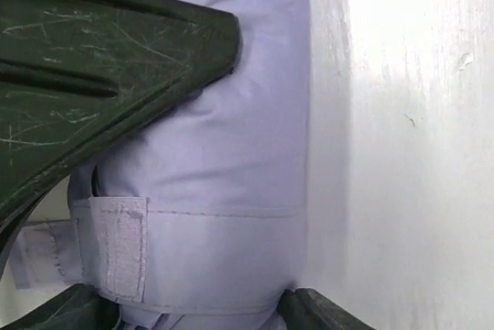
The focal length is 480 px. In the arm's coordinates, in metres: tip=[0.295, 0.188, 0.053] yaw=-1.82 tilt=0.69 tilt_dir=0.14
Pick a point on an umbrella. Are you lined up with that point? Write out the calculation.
Umbrella: at (222, 196)
Spot straight below the gripper: (192, 296)
Gap right in the image ≈ 0.012 m
Gap up in the image ≈ 0.034 m
Image right, in the arm's axes = (cos(yaw), sin(yaw)) = (cos(-1.82), sin(-1.82)) = (-0.247, -0.969)
Image up, in the arm's axes = (-sin(yaw), cos(yaw)) = (0.969, -0.247)
Move = gap right · image right + gap up · image up = 0.012 · (-0.247, -0.969) + 0.034 · (0.969, -0.247) = (0.030, -0.020) m
New position = tip + move = (0.295, 0.188) + (0.030, -0.020) = (0.325, 0.168) m
Length of the move = √(0.030² + (-0.020)²) = 0.036 m
Lined up (within 0.02 m)? 0.036 ≥ 0.02, so no
